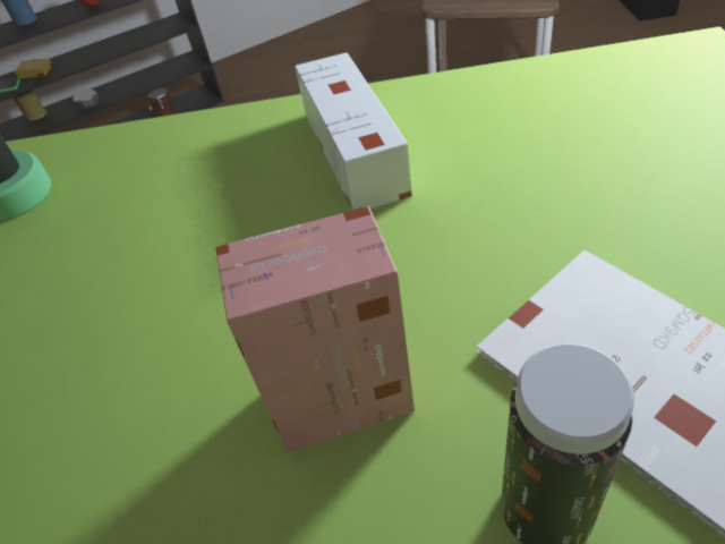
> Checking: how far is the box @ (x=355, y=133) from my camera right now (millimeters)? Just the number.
614
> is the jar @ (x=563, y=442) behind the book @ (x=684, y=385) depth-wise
No
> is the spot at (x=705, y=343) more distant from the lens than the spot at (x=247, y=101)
No
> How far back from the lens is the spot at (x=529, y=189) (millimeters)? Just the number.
625
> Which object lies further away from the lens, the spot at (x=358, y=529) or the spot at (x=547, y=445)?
spot at (x=358, y=529)
